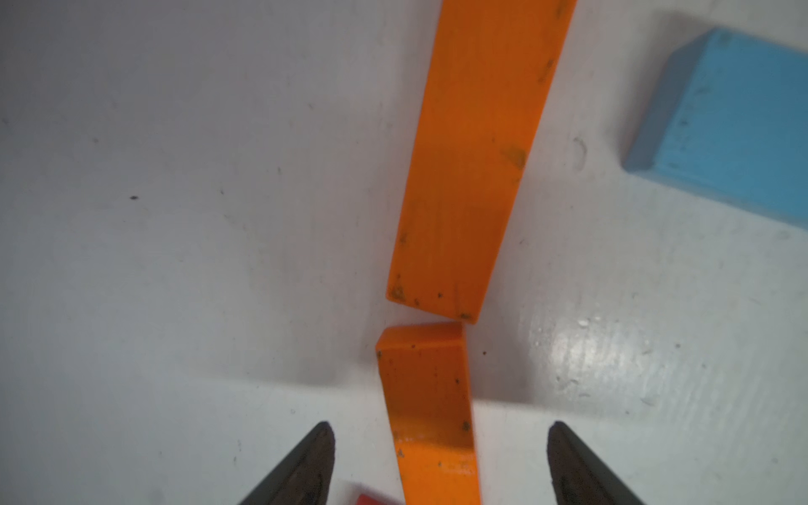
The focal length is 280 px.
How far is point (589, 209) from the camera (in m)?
0.083
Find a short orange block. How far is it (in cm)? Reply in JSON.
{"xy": [426, 394], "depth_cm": 9.2}
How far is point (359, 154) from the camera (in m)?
0.086
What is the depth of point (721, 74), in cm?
6.3
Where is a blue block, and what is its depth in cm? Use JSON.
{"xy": [734, 122], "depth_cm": 6.5}
